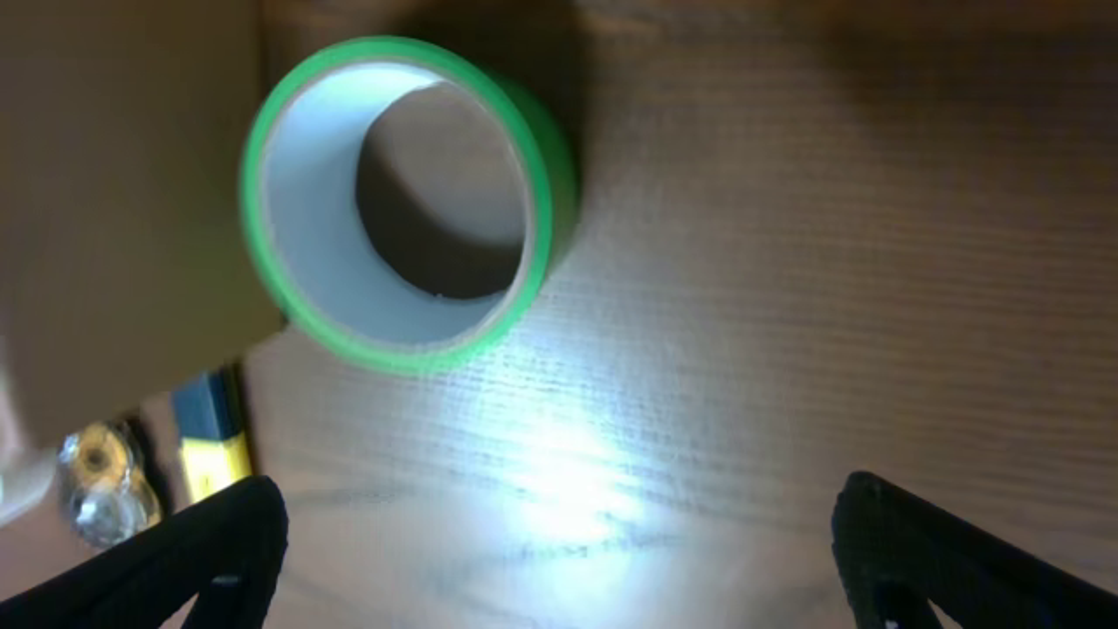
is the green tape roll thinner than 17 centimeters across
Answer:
yes
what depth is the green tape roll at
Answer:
about 17.9 centimeters
